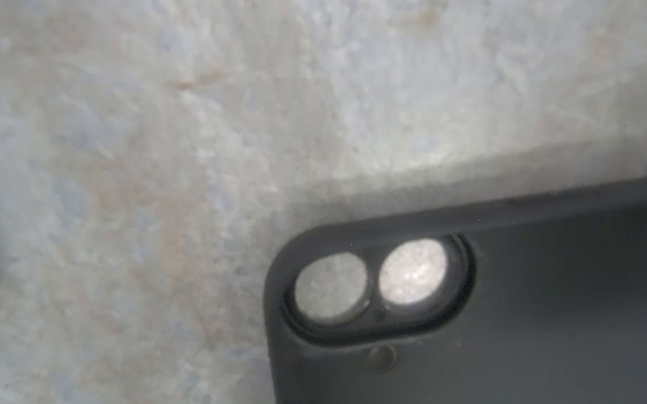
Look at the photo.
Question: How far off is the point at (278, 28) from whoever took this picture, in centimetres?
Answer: Estimated at 7 centimetres.

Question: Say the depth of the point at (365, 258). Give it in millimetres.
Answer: Its depth is about 86 millimetres.

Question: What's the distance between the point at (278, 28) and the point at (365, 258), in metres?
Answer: About 0.04 metres apart.

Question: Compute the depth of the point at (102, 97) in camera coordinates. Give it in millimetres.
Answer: 71 millimetres or so.

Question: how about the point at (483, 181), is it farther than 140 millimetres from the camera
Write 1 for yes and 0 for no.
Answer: 0

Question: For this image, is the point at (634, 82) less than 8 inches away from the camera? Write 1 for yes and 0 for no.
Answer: 1

